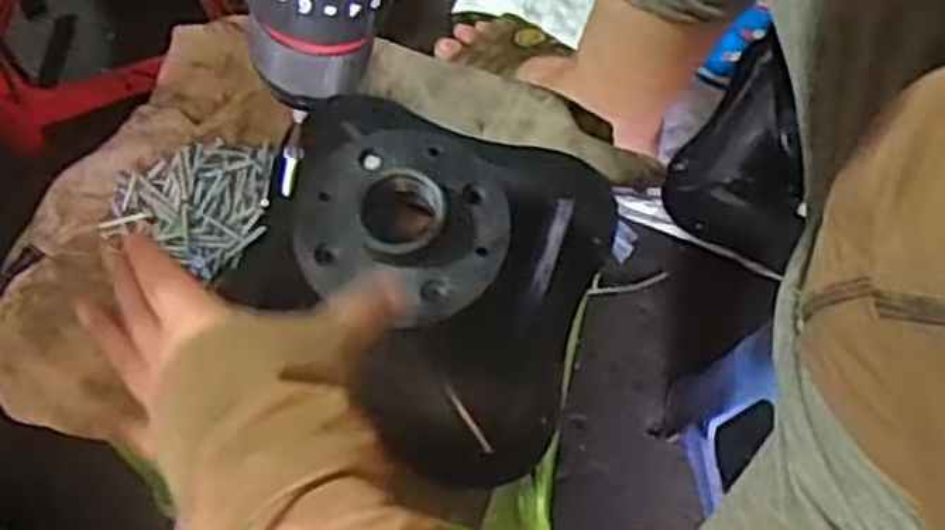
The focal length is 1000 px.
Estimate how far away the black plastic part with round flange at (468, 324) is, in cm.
48.9
